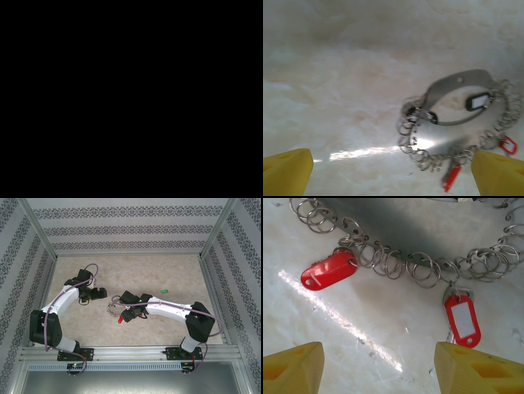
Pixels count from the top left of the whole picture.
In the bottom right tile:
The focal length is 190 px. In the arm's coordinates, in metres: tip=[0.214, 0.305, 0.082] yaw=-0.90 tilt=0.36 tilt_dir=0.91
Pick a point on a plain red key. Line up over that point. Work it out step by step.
Plain red key: pixel (329, 270)
Where the gripper would land: (386, 311)
Offset right in the picture ≈ -0.046 m
Offset up in the picture ≈ 0.035 m
Picture right, in the arm's axes = (cos(yaw), sin(yaw)) = (cos(-0.90), sin(-0.90)) = (0.622, -0.783)
Picture up, in the arm's axes = (-sin(yaw), cos(yaw)) = (0.783, 0.622)
Move = offset right · picture right + offset up · picture up = -0.046 · (0.622, -0.783) + 0.035 · (0.783, 0.622) = (-0.001, 0.058) m
Goal = tip + move = (0.214, 0.305) + (-0.001, 0.058) = (0.213, 0.363) m
Distance to move = √((-0.001)² + 0.058²) = 0.058 m
Lined up before the move (within 0.02 m)? 0.058 ≥ 0.02, so no
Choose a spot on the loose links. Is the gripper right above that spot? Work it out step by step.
Loose links: pixel (416, 267)
Where the gripper would land: (386, 311)
Offset right in the picture ≈ 0.026 m
Offset up in the picture ≈ 0.037 m
Picture right, in the arm's axes = (cos(yaw), sin(yaw)) = (cos(-0.90), sin(-0.90)) = (0.622, -0.783)
Picture up, in the arm's axes = (-sin(yaw), cos(yaw)) = (0.783, 0.622)
Move = offset right · picture right + offset up · picture up = 0.026 · (0.622, -0.783) + 0.037 · (0.783, 0.622) = (0.045, 0.003) m
Goal = tip + move = (0.214, 0.305) + (0.045, 0.003) = (0.259, 0.308) m
Distance to move = √(0.045² + 0.003²) = 0.045 m
Lined up (within 0.02 m)? 0.045 ≥ 0.02, so no
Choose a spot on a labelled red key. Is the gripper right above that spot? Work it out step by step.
Labelled red key: pixel (462, 320)
Where the gripper would land: (386, 311)
Offset right in the picture ≈ 0.064 m
Offset up in the picture ≈ -0.008 m
Picture right, in the arm's axes = (cos(yaw), sin(yaw)) = (cos(-0.90), sin(-0.90)) = (0.622, -0.783)
Picture up, in the arm's axes = (-sin(yaw), cos(yaw)) = (0.783, 0.622)
Move = offset right · picture right + offset up · picture up = 0.064 · (0.622, -0.783) + (-0.008) · (0.783, 0.622) = (0.034, -0.055) m
Goal = tip + move = (0.214, 0.305) + (0.034, -0.055) = (0.248, 0.250) m
Distance to move = √(0.034² + (-0.055)²) = 0.065 m
Lined up (within 0.02 m)? 0.065 ≥ 0.02, so no
